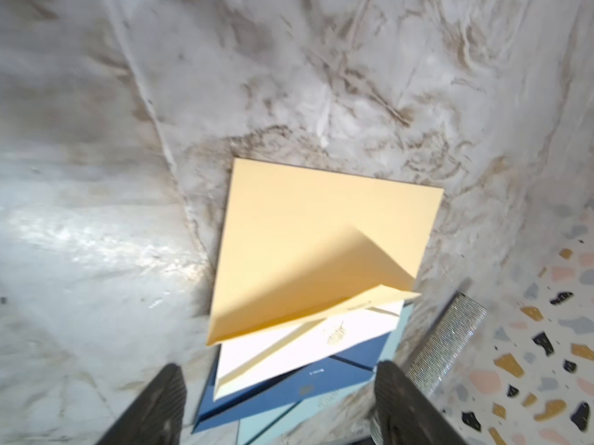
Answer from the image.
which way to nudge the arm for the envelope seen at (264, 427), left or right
From what I can see, left.
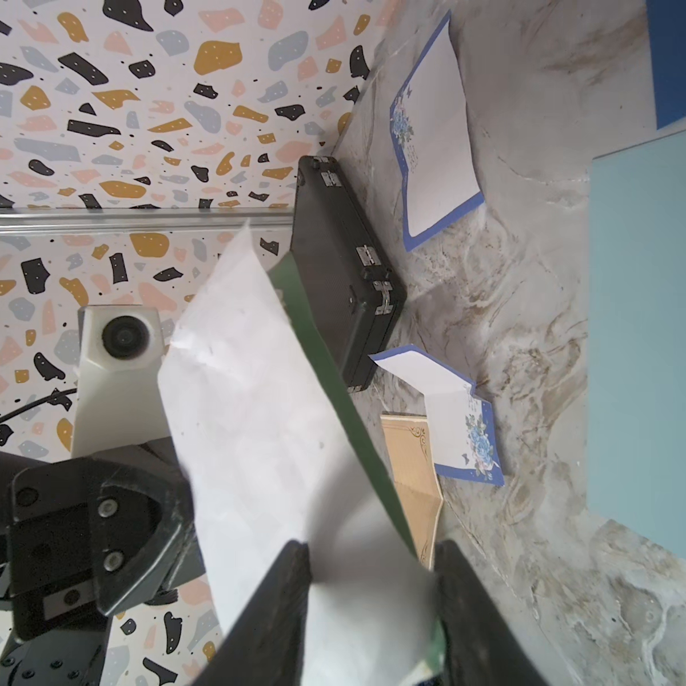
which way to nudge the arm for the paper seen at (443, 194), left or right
From what I can see, right.
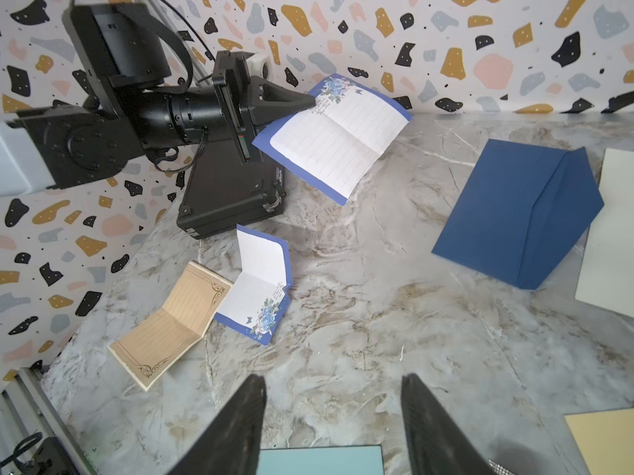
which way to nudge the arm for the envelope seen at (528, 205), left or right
From what I can see, right.
